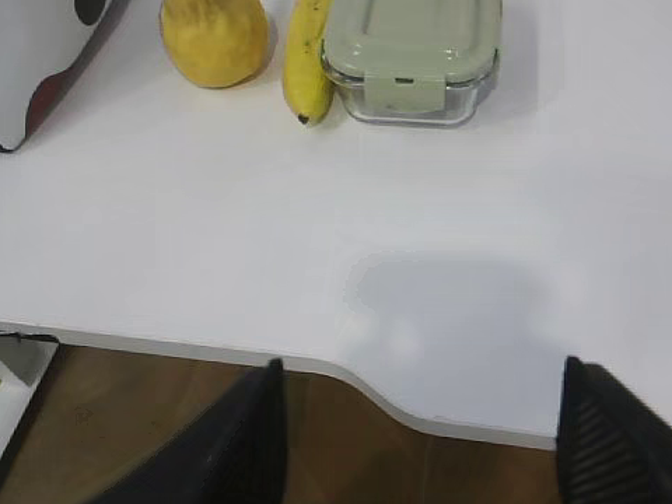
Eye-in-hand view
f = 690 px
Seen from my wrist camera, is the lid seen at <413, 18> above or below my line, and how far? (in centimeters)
3.7 up
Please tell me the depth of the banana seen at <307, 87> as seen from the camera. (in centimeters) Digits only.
43.5
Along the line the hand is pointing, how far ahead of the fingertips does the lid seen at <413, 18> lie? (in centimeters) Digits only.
34.5
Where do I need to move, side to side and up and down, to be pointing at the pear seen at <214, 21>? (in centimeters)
12.5 left, 3.2 up
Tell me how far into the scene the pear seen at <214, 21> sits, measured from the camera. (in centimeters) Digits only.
44.5
